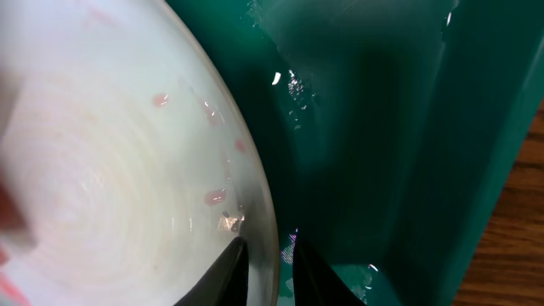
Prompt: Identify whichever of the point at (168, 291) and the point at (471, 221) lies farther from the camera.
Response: point at (168, 291)

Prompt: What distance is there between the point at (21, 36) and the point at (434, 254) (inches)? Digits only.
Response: 5.9

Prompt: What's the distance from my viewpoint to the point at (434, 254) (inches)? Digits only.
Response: 3.2

